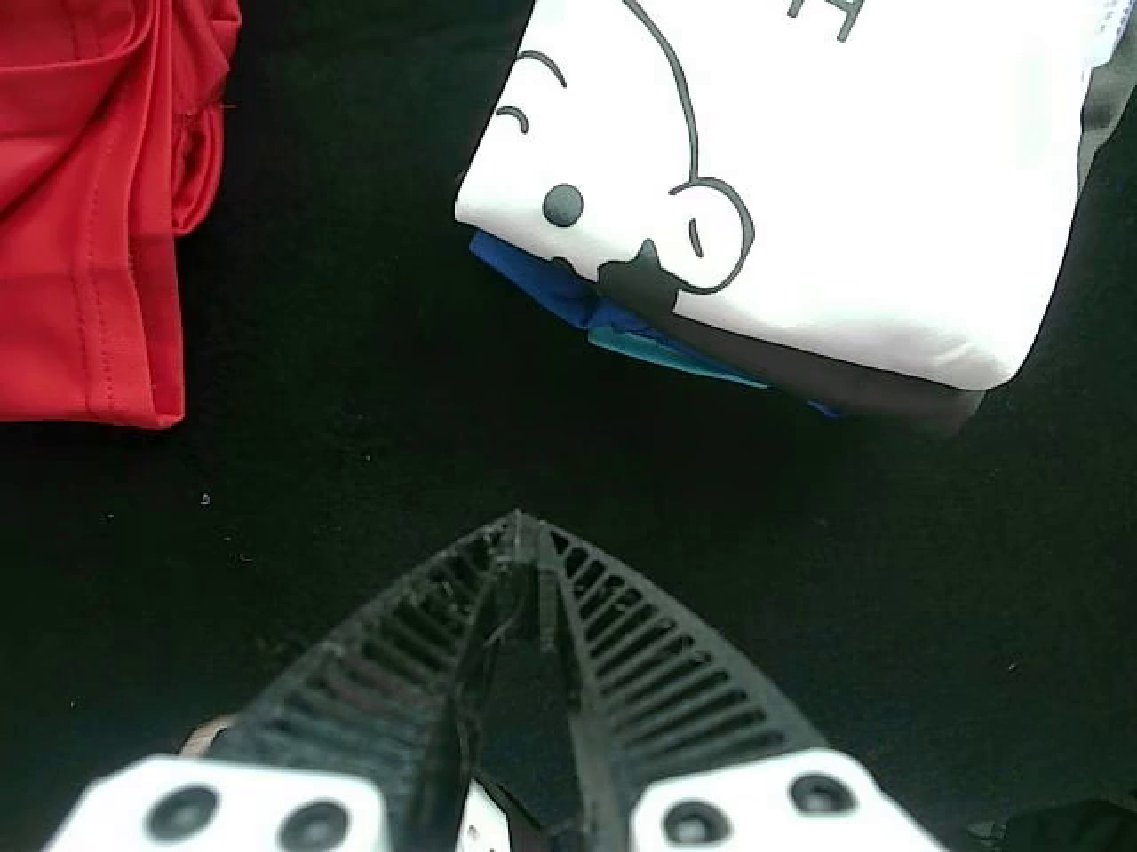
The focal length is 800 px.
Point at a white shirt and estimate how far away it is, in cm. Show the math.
Position in the image: (800, 160)
Edges: (455, 214), (1073, 214)
Size in the image = 1073 − 455 = 618 px
Real size ≈ 15.5 cm
Distance from the camera = focal length × real size ÷ size in the image = 800 × 15.5 ÷ 618 = 20.1 cm
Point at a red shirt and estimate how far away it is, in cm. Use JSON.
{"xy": [89, 197], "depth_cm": 22.3}
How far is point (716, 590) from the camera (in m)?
0.292
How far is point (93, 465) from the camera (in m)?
0.258
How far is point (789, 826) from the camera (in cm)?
7.0
